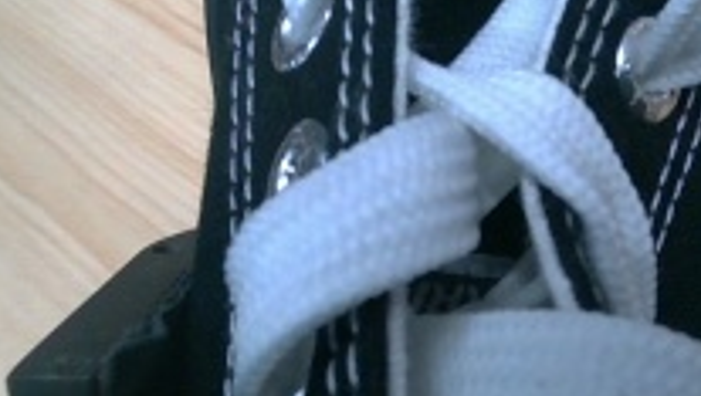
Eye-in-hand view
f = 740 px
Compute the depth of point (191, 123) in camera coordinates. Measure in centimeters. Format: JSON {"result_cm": 22.3}
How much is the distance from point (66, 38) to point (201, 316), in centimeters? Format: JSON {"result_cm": 20.6}
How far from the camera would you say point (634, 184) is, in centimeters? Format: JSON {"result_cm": 6.3}
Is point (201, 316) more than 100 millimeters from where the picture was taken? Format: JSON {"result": false}
